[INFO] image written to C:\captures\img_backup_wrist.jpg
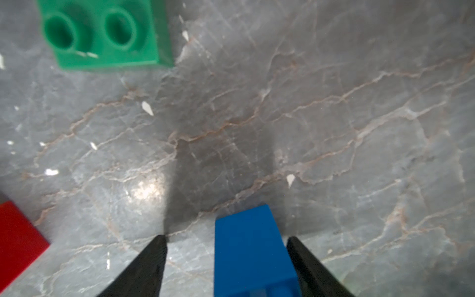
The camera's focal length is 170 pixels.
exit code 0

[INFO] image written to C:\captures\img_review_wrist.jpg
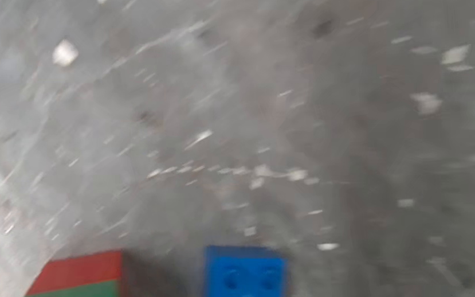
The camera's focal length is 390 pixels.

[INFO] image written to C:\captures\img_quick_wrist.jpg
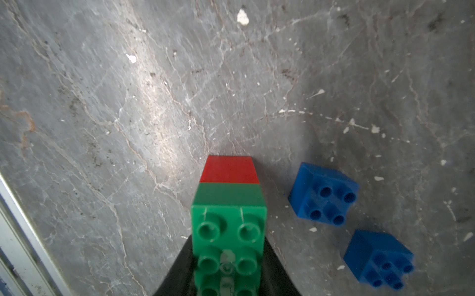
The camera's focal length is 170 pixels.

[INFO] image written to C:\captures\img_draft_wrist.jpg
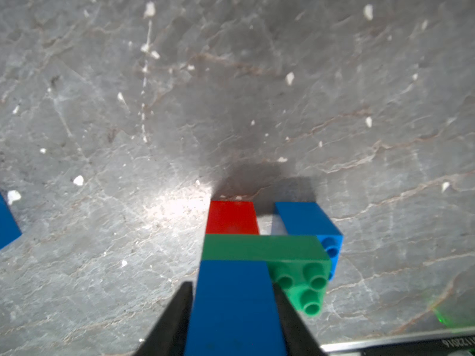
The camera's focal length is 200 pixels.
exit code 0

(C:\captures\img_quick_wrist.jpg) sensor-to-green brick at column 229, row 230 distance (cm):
6.7
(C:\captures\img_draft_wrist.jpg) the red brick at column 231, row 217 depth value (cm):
12.6
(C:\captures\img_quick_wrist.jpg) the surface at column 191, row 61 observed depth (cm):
10.6
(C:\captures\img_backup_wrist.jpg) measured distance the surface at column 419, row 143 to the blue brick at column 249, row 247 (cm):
10.2
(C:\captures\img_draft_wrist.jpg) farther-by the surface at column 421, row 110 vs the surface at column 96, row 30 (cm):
2.2
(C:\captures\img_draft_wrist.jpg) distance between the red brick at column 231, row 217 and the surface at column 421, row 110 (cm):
13.8
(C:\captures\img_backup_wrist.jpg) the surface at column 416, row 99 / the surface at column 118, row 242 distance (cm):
17.4
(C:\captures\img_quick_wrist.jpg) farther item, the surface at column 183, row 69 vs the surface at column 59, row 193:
surface at column 59, row 193
